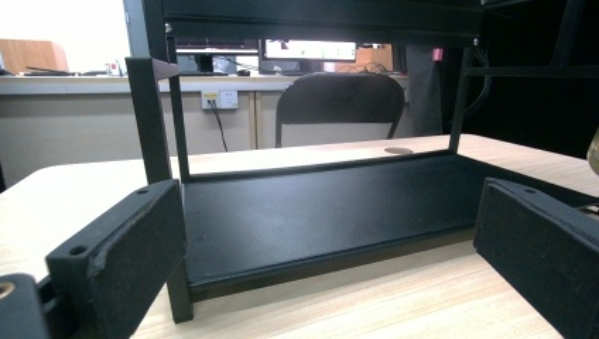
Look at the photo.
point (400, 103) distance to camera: 119 centimetres.
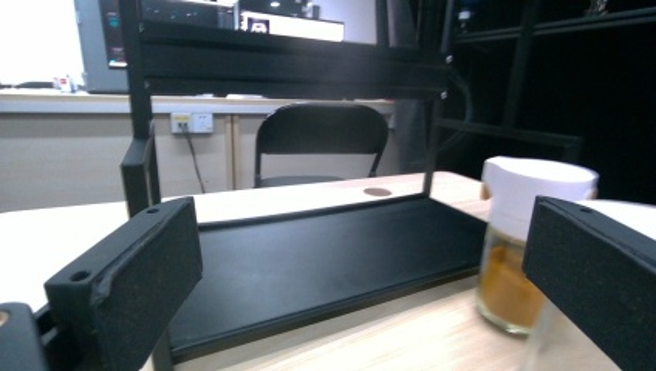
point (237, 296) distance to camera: 29 centimetres.
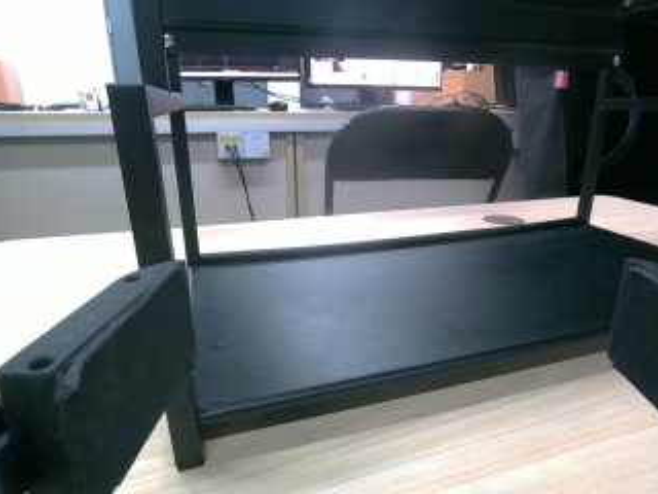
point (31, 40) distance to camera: 293 centimetres.
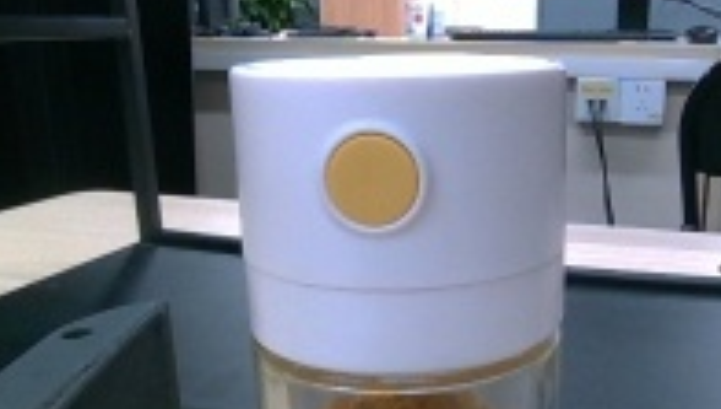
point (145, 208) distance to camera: 60 centimetres.
